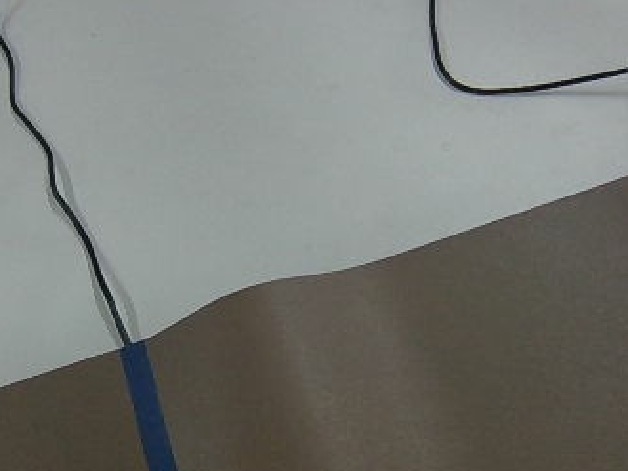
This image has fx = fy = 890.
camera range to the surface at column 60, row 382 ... 33.1 cm
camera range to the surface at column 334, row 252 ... 48.3 cm
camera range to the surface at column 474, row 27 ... 57.4 cm
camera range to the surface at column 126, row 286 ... 48.4 cm
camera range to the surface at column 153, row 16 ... 61.5 cm
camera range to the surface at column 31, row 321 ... 47.8 cm
